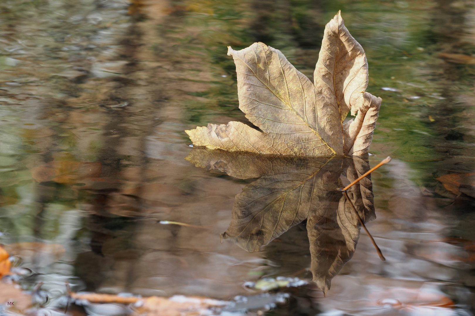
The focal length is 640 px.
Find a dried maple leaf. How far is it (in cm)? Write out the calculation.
Pixel: (299, 102)
Edges: (186, 132), (366, 84)
Size in the image = sqrt((366 - 186)**2 + (132 - 84)**2) = 186 px
Physical size ~ 12.3 cm
Distance = focal length * physical size / size in the image = 640 * 12.3 / 186 = 42.3 cm
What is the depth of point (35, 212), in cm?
33.7
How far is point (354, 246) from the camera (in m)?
0.322
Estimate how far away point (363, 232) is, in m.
0.333
